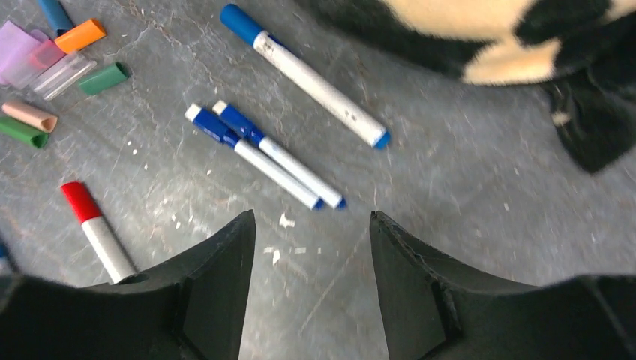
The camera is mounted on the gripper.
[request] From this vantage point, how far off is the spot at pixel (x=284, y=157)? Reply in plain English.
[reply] The range from the camera to the spot at pixel (x=284, y=157) is 22.1 cm.
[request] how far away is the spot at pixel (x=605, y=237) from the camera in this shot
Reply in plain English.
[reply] The camera sees the spot at pixel (x=605, y=237) at a depth of 22.5 cm.
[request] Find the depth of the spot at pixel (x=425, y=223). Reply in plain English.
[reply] The distance between the camera and the spot at pixel (x=425, y=223) comes out to 22.6 cm.
